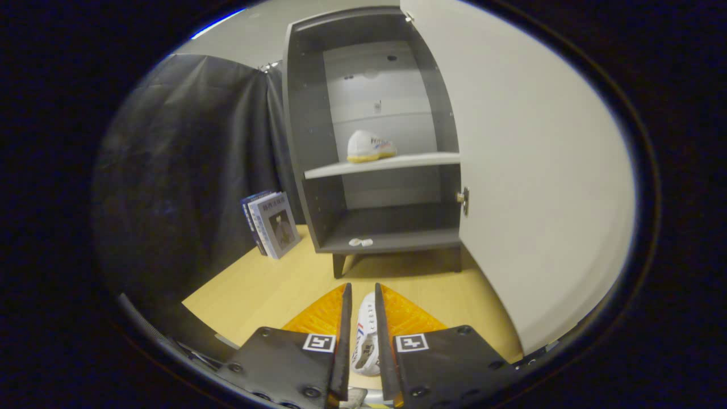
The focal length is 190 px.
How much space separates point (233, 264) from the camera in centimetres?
58.1

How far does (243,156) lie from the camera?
736 millimetres

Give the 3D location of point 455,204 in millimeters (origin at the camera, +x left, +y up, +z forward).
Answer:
(-242, 23, 476)

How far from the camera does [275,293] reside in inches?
16.81

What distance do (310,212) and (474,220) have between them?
34.1cm

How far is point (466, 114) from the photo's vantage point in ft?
0.829

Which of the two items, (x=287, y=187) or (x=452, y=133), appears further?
(x=287, y=187)

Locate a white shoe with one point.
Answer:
(364, 341)

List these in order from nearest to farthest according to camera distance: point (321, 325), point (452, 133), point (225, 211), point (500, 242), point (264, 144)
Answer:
point (321, 325) → point (500, 242) → point (452, 133) → point (225, 211) → point (264, 144)

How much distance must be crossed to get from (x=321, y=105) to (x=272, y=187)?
633 mm

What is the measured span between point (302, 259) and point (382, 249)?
1.126ft

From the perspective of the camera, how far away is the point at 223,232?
0.651 m

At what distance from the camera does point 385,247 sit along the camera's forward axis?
0.396 meters

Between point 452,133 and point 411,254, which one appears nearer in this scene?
point 452,133

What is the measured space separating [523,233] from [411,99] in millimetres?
580

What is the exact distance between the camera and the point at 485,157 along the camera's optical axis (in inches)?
9.31

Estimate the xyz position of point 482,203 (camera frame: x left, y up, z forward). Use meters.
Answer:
(-0.190, 0.017, 0.269)

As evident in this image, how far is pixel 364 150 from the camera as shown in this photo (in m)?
0.356
